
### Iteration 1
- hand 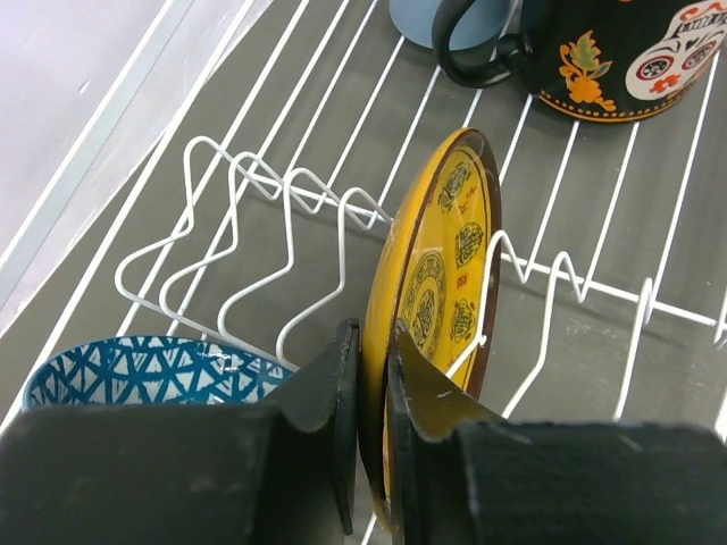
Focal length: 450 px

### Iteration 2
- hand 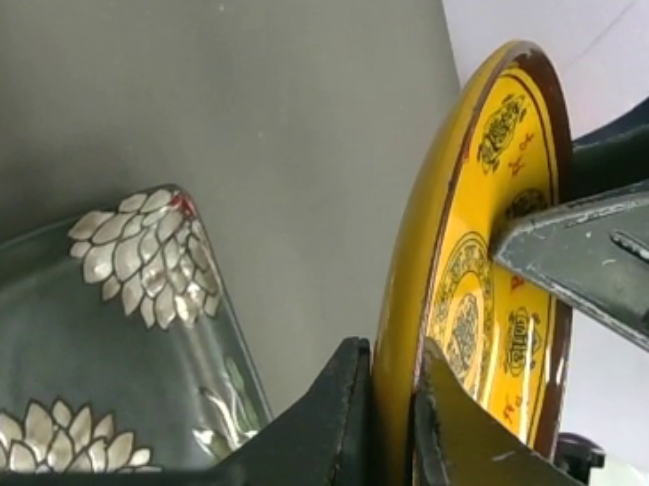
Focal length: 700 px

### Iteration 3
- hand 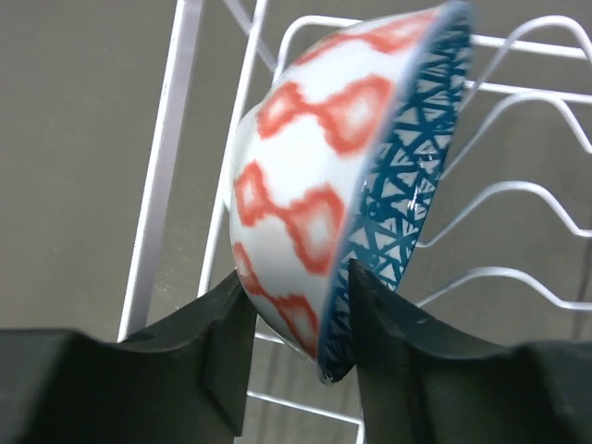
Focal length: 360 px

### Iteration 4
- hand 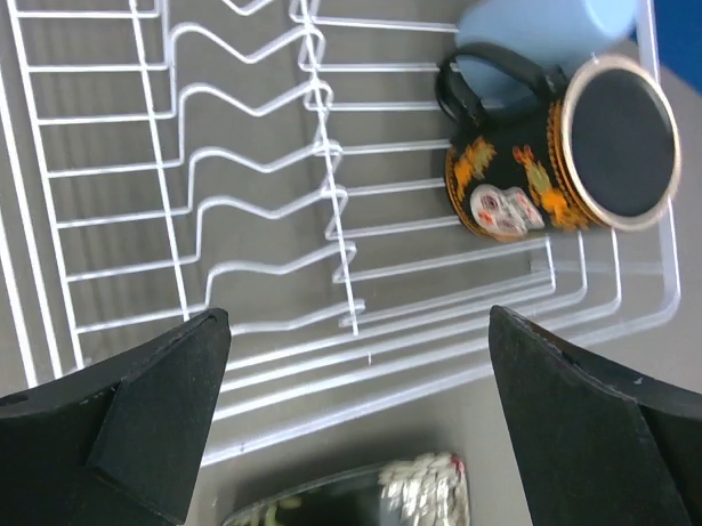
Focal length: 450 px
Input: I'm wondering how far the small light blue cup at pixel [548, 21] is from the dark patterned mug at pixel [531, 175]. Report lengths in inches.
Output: 3.8in
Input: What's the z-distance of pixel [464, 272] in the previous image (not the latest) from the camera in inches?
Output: 7.3in
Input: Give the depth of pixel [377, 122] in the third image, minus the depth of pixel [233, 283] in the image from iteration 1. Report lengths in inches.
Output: -7.4in
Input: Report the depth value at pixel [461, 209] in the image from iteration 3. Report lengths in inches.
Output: 7.3in
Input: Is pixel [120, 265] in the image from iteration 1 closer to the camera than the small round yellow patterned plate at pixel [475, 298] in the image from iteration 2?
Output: nope
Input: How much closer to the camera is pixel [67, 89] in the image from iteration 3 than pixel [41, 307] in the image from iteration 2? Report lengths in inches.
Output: 4.3in
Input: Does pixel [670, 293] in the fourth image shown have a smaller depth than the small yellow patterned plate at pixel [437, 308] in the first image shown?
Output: nope
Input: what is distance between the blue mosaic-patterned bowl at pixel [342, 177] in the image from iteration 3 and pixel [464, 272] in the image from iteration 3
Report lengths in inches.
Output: 5.4in
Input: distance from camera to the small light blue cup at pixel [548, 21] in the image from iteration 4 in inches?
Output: 10.6in
